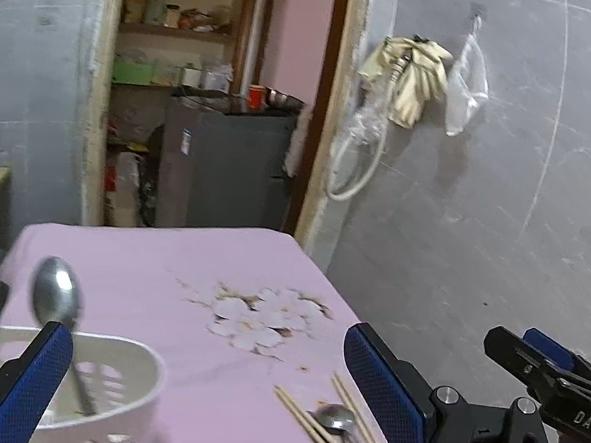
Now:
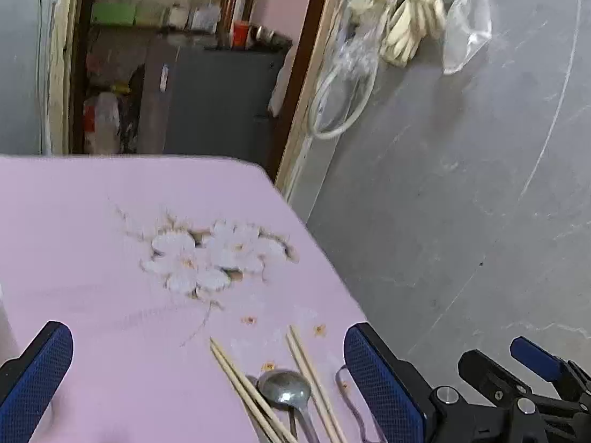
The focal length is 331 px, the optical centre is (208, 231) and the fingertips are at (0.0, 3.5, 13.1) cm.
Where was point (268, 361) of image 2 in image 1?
[321, 399]
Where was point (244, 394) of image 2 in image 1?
[306, 424]
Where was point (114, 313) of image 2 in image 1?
[194, 369]
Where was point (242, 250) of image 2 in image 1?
[287, 311]
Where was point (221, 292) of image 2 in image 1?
[277, 347]
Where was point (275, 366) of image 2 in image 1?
[326, 402]
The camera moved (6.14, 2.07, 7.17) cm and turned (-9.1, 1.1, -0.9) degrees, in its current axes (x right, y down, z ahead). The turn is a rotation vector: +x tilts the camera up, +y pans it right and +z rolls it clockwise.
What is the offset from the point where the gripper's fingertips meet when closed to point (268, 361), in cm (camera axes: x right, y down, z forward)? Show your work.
In image 1: (321, 399)
Lens distortion: too large to triangulate
Estimated depth ≈ 26.8 cm
Right of the camera ≈ 5.2 cm
Down from the camera ≈ 11.3 cm
Offset = (right, down, depth) - fingertips = (5.2, 11.3, 26.8) - (0.0, 3.5, 13.1) = (5.2, 7.8, 13.7) cm
Is that point where the fingertips would close? no
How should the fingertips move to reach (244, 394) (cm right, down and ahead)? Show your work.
In image 1: (306, 424)
Lens distortion: too large to triangulate
Estimated depth ≈ 23.7 cm
Right of the camera ≈ 2.8 cm
Down from the camera ≈ 12.9 cm
Offset = (right, down, depth) - fingertips = (2.8, 12.9, 23.7) - (0.0, 3.5, 13.1) = (2.8, 9.4, 10.6) cm
Is that point where the fingertips would close? no
